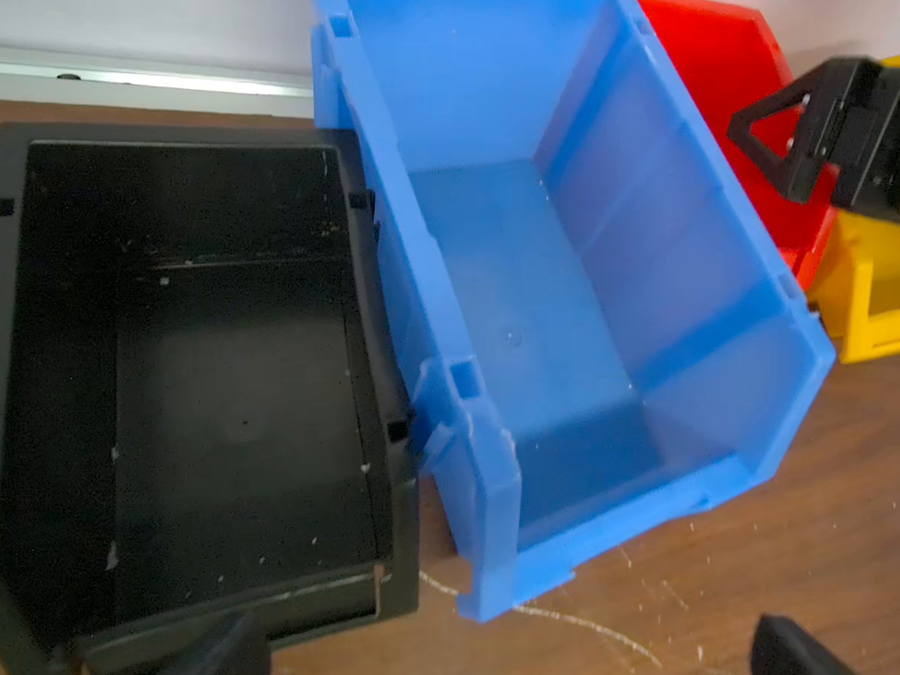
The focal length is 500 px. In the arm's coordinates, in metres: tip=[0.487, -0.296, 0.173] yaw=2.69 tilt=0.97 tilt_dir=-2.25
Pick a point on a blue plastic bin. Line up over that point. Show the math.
Blue plastic bin: at (613, 348)
Where the gripper would land: (405, 620)
Error right in the picture ≈ 0.125 m
Error up in the picture ≈ 0.141 m
Picture right, in the arm's axes = (cos(yaw), sin(yaw)) = (cos(2.69), sin(2.69)) = (-0.900, 0.436)
Picture up, in the arm's axes = (-sin(yaw), cos(yaw)) = (-0.436, -0.900)
Move = error right × picture right + error up × picture up = 0.125 × (-0.900, 0.436) + 0.141 × (-0.436, -0.900) = (-0.174, -0.072) m
Target = tip + move = (0.487, -0.296) + (-0.174, -0.072) = (0.313, -0.368) m
Distance to move = √((-0.174)² + (-0.072)²) = 0.188 m
Lined up before the move (within 0.02 m)? 0.188 ≥ 0.02, so no
